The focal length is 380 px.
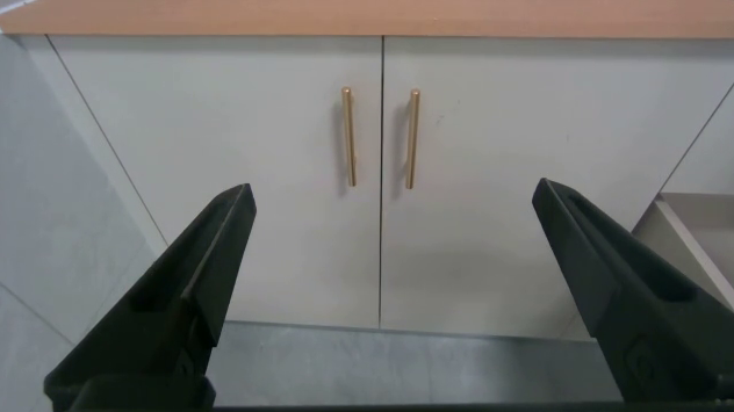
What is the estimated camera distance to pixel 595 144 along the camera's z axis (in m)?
0.462

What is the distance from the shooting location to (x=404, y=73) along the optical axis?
0.412 meters

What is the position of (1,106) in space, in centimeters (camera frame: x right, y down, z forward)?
(-38.7, -10.6, 39.7)

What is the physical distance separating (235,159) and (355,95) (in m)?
0.193

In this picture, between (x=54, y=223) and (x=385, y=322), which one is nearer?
(x=54, y=223)

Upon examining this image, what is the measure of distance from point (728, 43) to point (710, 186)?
0.209 meters

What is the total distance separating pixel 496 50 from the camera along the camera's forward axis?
0.389 m

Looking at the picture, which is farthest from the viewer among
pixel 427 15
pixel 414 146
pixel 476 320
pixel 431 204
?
pixel 476 320

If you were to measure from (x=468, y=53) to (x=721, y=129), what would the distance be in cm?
32.4

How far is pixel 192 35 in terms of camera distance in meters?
0.400

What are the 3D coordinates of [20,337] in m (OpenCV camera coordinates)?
(-0.419, 0.159, 0.449)

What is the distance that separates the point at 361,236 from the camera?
0.598 metres

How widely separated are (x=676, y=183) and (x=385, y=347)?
0.638 metres

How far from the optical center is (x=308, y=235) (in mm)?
606

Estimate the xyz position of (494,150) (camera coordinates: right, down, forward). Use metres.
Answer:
(0.160, -0.070, 0.475)

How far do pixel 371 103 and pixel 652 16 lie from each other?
285mm

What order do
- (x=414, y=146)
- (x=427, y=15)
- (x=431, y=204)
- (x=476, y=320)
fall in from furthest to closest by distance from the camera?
(x=476, y=320)
(x=431, y=204)
(x=414, y=146)
(x=427, y=15)

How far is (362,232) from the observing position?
1.949ft

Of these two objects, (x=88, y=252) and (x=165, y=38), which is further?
(x=88, y=252)

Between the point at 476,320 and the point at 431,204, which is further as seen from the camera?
the point at 476,320

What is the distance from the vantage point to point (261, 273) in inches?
26.94

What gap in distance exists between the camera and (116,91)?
0.452 metres

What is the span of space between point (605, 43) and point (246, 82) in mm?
383
